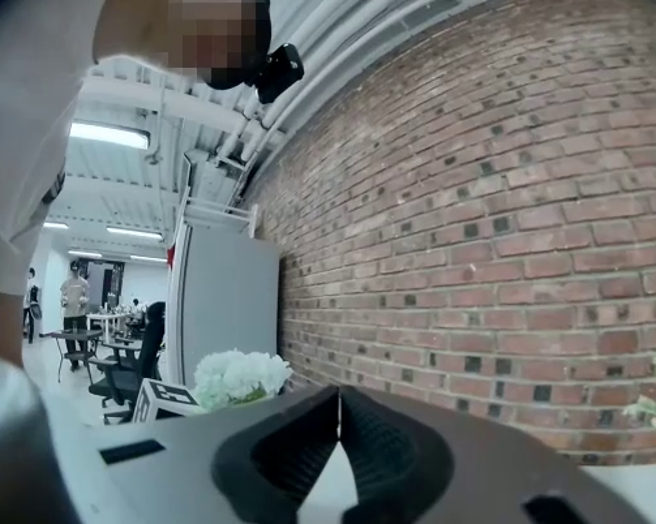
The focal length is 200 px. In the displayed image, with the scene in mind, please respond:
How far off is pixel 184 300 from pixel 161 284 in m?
5.177

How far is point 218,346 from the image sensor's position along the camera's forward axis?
819mm

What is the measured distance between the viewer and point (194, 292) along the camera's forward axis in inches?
31.43

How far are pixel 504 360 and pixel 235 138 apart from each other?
2052 millimetres

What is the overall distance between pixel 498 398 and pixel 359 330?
0.486 m

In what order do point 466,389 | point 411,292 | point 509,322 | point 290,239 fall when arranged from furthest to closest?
point 290,239 > point 411,292 > point 466,389 > point 509,322

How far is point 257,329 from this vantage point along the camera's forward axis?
37.98 inches

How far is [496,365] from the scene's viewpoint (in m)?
0.333

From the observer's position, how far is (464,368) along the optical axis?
0.389m

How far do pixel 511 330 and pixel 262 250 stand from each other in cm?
109.0

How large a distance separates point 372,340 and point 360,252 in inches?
12.99

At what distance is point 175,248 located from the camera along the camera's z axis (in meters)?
0.879

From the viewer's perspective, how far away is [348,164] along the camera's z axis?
88.8 centimetres

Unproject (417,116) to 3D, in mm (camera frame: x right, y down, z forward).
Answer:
(328, -562, 627)

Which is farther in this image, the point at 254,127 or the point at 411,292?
the point at 254,127

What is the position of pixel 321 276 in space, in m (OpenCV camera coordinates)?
(-0.031, 0.069, 0.906)

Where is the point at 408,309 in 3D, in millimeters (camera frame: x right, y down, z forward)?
(243, 141, 550)

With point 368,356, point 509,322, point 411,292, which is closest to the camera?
point 509,322

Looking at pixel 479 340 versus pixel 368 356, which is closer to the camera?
pixel 479 340

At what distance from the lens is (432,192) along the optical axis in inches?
21.73

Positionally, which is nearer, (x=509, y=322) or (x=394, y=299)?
(x=509, y=322)

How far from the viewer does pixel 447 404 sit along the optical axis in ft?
1.287

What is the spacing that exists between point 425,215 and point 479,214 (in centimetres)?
15.9
